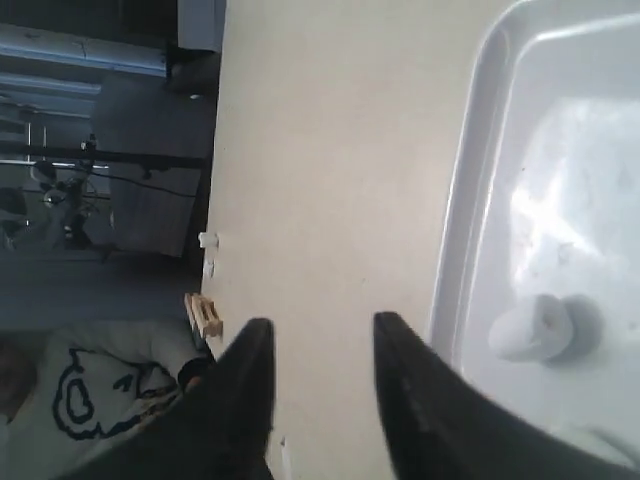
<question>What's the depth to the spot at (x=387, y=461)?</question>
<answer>roughly 303 mm</answer>
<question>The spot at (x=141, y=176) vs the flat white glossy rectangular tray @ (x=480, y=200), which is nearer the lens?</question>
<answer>the flat white glossy rectangular tray @ (x=480, y=200)</answer>
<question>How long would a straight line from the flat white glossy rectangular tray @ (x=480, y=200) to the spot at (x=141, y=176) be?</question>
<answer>roughly 1559 mm</answer>
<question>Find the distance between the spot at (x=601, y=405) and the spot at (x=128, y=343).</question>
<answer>roughly 1303 mm</answer>
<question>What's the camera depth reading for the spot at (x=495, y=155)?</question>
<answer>roughly 228 mm</answer>
